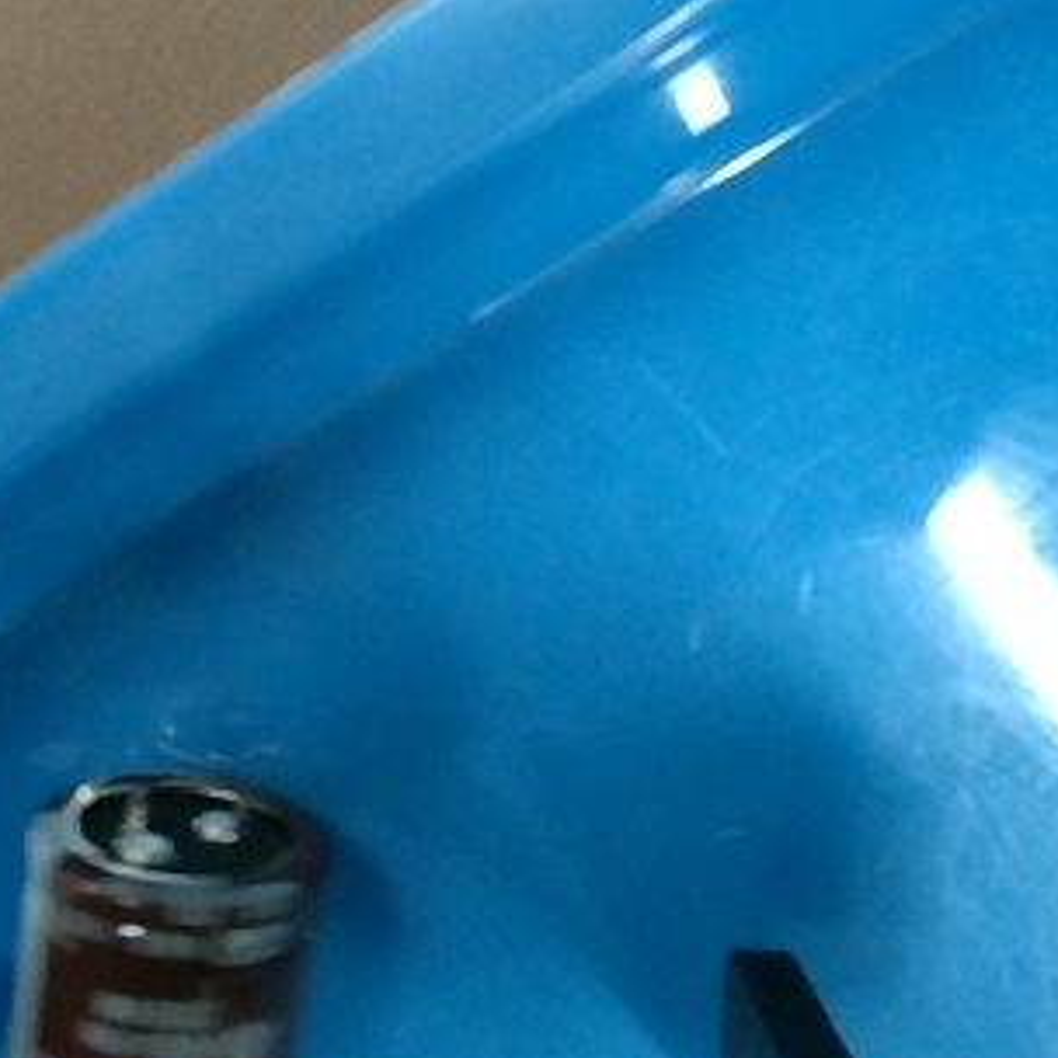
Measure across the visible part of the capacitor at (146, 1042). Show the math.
True span ≈ 2.7 cm
Edges: (10, 1032), (291, 1054)
Span in the image = √((291 − 10)² + (1054 − 1032)²) = 282 px
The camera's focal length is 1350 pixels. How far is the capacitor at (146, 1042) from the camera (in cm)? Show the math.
Depth = focal length × true span / span in the image = 1350 × 2.7 / 282 = 12.9 cm
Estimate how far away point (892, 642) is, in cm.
13.9
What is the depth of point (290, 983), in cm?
13.0
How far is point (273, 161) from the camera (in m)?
0.108
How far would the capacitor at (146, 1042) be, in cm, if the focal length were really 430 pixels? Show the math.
Depth = focal length × true span / span in the image = 430 × 2.7 / 282 = 4.1 cm
